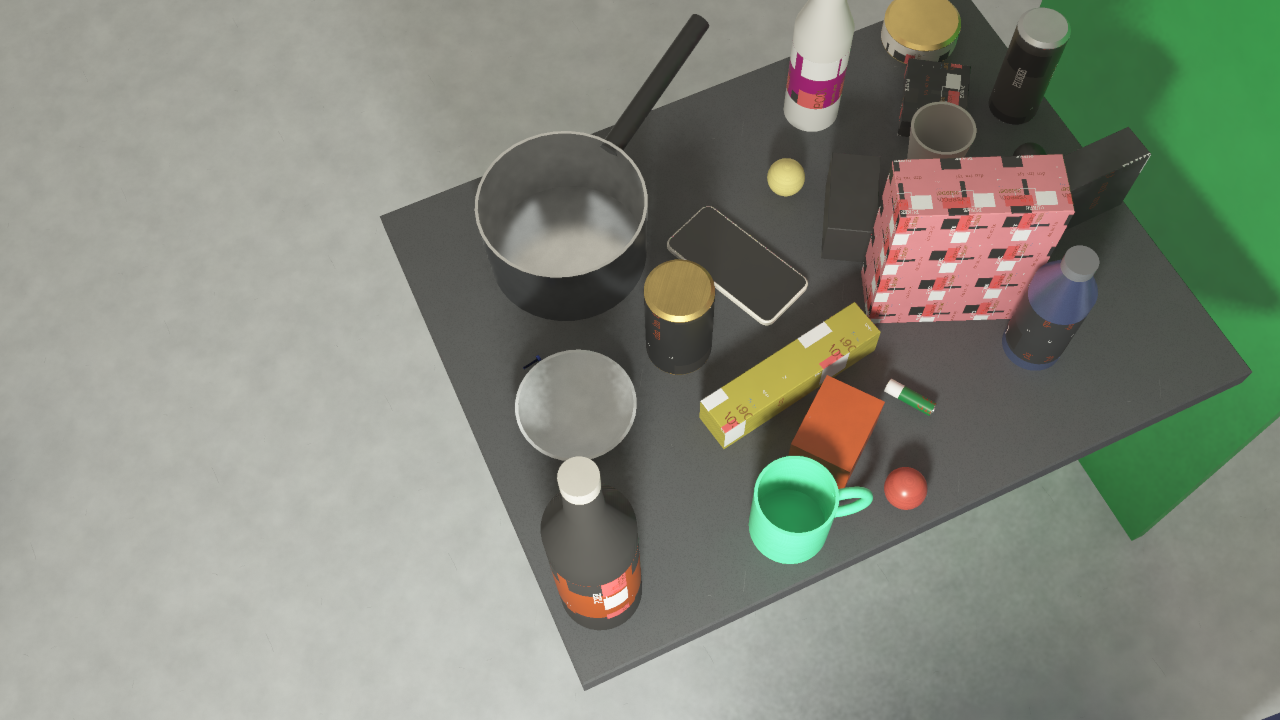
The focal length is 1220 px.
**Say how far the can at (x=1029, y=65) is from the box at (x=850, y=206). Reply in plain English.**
Taking depth into account, the can at (x=1029, y=65) and the box at (x=850, y=206) are 0.8 feet apart.

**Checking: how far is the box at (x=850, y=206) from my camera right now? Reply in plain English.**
Measured from the camera, the box at (x=850, y=206) is 4.0 feet away.

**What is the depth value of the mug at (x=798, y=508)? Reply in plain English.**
As far as I can tell, the mug at (x=798, y=508) is 3.8 feet from the camera.

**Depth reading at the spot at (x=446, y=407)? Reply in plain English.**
The range from the camera to the spot at (x=446, y=407) is 6.6 feet.

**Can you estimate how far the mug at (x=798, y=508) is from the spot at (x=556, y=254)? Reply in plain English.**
The segment joining the spot at (x=556, y=254) and the mug at (x=798, y=508) has a length of 1.2 feet.

